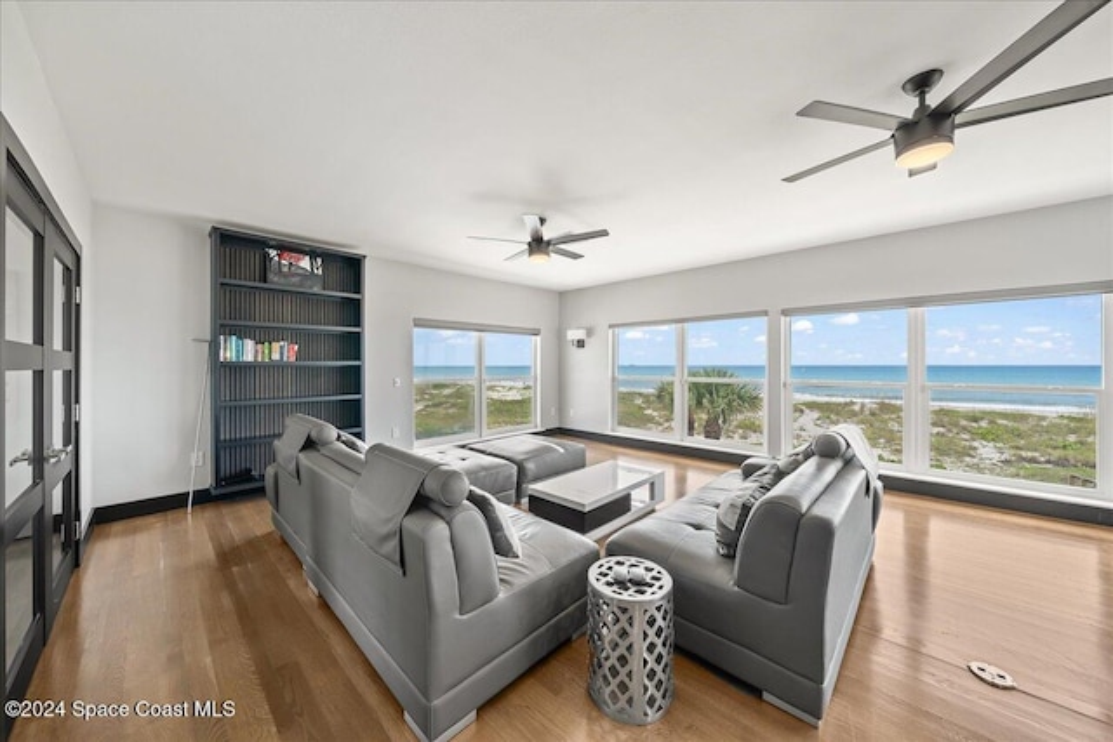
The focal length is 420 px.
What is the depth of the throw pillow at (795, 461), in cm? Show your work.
Opposite edges: (780, 471), (813, 444)
Real span ~ 22.0 cm
Span in pixels = sqrt((813 - 780)**2 + (471 - 444)**2) = 43 px
Distance from the camera = focal length * real span / span in pixels = 420 * 22.0 / 43 = 214.9 cm
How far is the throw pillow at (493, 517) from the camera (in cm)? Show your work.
Opposite edges: (471, 485), (510, 558)
Real span ~ 36.0 cm
Span in pixels = sqrt((510 - 471)**2 + (558 - 485)**2) = 83 px
Distance from the camera = focal length * real span / span in pixels = 420 * 36.0 / 83 = 182.2 cm
